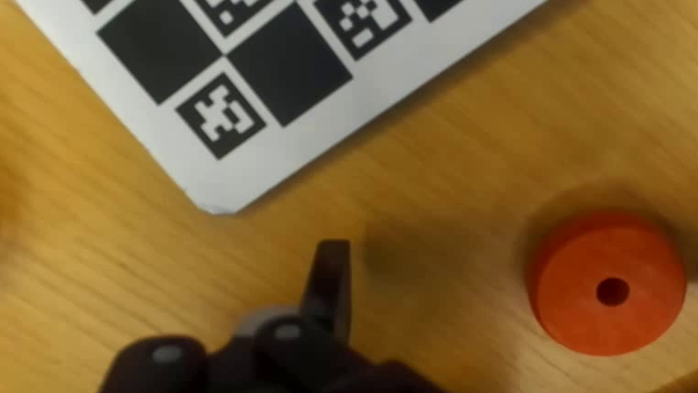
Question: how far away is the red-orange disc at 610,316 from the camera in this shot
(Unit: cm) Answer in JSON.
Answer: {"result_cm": 15.9}

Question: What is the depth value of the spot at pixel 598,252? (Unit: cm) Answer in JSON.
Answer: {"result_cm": 15.3}

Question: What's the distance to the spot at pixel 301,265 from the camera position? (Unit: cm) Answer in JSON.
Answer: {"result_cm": 17.4}

